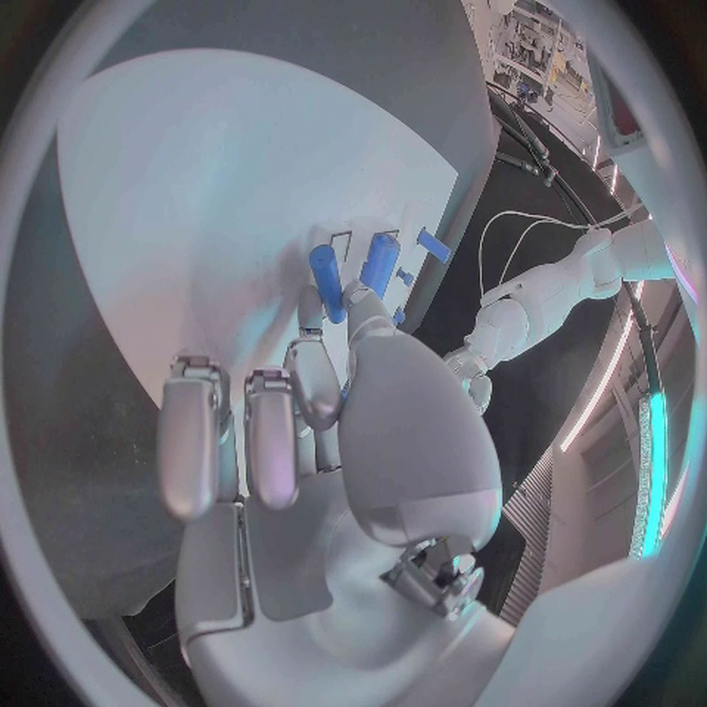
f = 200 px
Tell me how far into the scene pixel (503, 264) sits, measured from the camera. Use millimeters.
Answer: It's 557 mm away.
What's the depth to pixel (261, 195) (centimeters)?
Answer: Around 7.3 cm.
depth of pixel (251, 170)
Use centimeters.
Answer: That's 6.3 cm.
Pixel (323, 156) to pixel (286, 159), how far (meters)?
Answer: Best guess: 0.023 m.
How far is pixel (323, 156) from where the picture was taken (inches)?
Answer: About 3.3 in from the camera.
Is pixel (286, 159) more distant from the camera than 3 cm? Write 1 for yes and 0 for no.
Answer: 1
